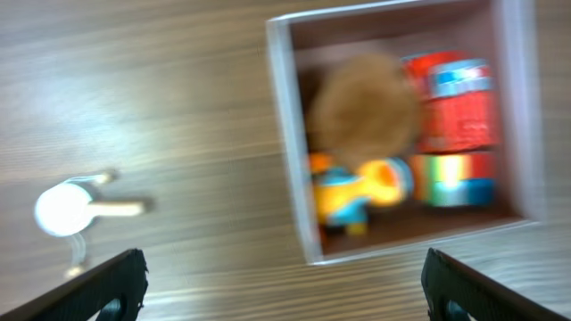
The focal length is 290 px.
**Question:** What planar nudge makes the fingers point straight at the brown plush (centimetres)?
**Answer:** 6.5 cm right and 0.1 cm up in the gripper frame.

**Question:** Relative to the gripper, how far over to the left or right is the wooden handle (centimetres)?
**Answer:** 18.7 cm left to line up with the wooden handle.

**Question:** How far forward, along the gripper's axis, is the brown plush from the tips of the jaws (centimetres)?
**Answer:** About 16.2 cm, forward only.

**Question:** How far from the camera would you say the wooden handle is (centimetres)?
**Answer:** That's 28.7 cm.

